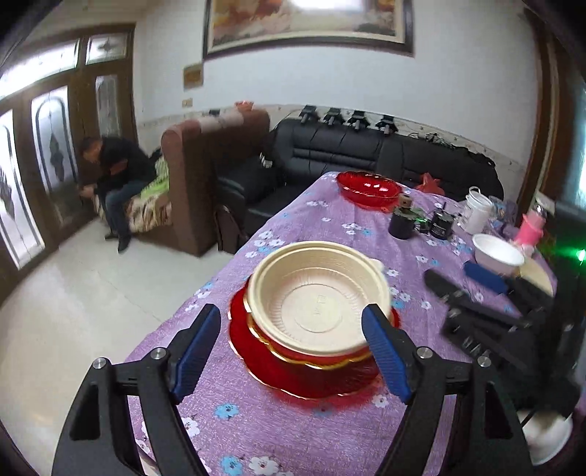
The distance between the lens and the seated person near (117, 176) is 1275 millimeters.
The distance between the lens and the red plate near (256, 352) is 204 millimeters.
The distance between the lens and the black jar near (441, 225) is 437 millimeters.
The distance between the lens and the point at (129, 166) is 1350 millimeters.
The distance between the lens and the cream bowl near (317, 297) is 235 millimeters.
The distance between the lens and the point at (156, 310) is 1105 millimeters.
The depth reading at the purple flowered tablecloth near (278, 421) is 171 millimeters.
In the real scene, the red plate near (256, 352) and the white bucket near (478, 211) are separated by 604 millimeters, point to point.
